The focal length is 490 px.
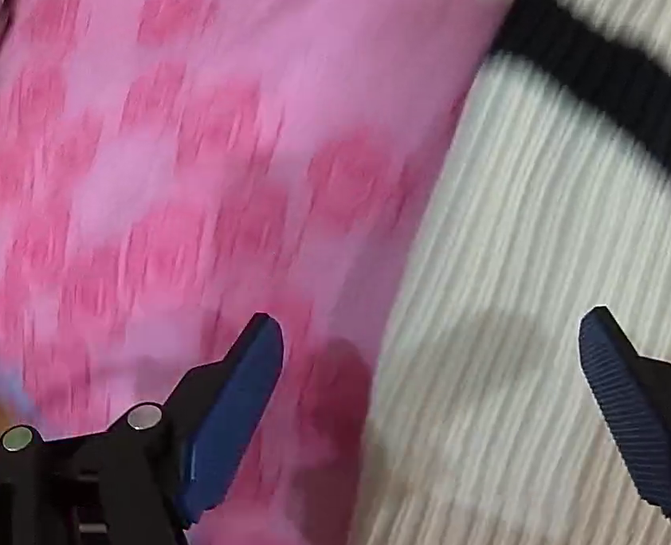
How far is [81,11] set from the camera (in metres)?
0.176

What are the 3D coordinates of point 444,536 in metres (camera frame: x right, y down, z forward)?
(0.026, 0.076, 0.122)

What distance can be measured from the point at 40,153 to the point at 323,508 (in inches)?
6.25

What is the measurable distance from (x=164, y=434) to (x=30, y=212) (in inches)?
4.99

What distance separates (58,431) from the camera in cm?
14.1

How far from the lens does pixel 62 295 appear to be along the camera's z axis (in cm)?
15.0

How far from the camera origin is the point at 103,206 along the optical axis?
0.155m

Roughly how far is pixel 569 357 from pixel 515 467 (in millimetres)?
35

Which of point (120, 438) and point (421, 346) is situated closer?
point (120, 438)

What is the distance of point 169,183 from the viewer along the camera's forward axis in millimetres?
153

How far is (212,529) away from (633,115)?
0.193 metres

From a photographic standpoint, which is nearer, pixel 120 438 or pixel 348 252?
pixel 120 438

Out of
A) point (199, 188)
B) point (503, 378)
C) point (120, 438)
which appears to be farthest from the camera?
point (199, 188)

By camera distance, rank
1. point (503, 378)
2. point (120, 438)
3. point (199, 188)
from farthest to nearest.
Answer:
point (199, 188) → point (503, 378) → point (120, 438)

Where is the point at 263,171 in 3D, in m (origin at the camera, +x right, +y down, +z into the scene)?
(-0.023, -0.031, 0.151)

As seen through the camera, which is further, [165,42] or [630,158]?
[165,42]

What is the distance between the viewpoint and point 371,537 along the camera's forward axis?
0.125m

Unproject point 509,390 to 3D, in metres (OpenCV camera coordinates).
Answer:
(0.047, 0.034, 0.128)

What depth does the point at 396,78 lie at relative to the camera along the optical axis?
0.500 feet

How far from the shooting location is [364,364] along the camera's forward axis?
5.40 inches

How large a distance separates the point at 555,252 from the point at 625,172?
0.127 feet

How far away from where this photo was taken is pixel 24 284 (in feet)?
0.500

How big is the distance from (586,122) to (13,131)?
22.2cm
